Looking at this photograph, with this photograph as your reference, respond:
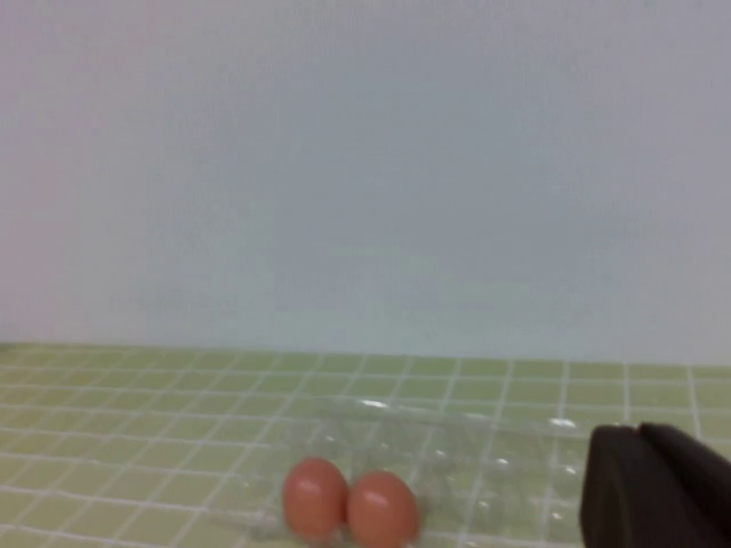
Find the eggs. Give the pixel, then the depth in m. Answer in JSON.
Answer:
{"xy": [315, 499], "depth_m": 0.422}

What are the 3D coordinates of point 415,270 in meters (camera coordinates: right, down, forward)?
(0.047, -0.017, 0.631)

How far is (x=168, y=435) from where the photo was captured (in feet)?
1.889

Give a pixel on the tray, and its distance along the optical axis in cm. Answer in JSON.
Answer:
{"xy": [504, 451], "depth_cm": 50.5}

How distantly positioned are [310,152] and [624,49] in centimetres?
26.3

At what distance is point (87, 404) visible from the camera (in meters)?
0.649

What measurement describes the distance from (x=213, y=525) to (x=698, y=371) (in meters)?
0.401

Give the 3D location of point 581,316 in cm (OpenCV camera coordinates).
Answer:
(18.9, 2.4, 60.3)

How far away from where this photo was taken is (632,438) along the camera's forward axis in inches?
4.27

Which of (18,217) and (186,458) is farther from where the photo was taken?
(18,217)

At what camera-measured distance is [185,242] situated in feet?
2.289

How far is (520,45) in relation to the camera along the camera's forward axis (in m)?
0.520

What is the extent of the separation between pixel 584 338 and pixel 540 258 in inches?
3.33

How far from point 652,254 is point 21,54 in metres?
0.597

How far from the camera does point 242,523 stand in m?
0.464

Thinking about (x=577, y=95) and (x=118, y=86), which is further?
(x=118, y=86)

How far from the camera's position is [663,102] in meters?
0.508

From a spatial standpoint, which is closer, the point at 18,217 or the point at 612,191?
the point at 612,191

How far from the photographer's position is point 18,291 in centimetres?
80.0
